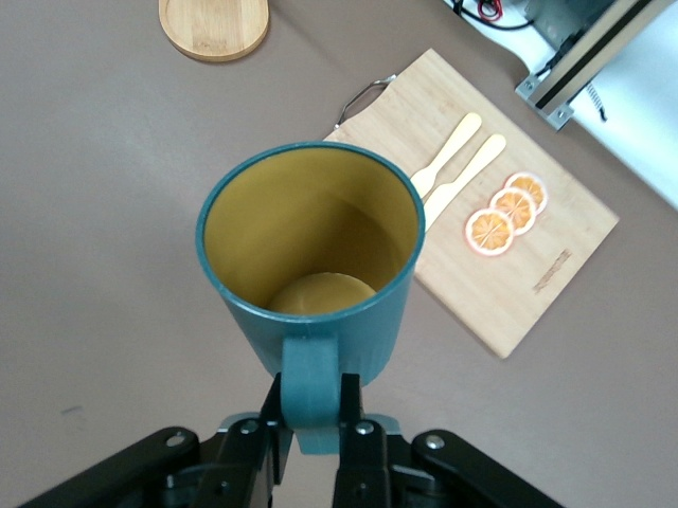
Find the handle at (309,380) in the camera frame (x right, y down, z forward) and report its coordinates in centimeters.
(-1.0, 3.8, 12.9)
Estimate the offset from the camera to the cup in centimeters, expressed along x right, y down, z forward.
(-1.7, -1.3, 21.3)
